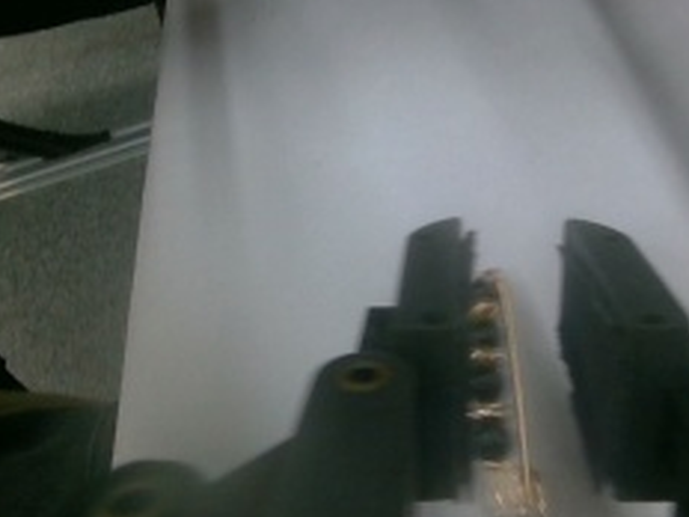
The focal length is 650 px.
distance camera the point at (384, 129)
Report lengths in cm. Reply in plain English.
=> Estimated at 17.9 cm.
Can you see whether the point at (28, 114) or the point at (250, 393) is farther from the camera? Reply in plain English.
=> It would be the point at (28, 114).
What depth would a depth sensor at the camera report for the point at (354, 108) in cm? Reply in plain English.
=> Around 18.8 cm.
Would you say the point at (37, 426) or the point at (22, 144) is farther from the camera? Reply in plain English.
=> The point at (22, 144) lies farther out.
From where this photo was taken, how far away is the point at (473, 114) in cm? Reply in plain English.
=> Around 17.2 cm.
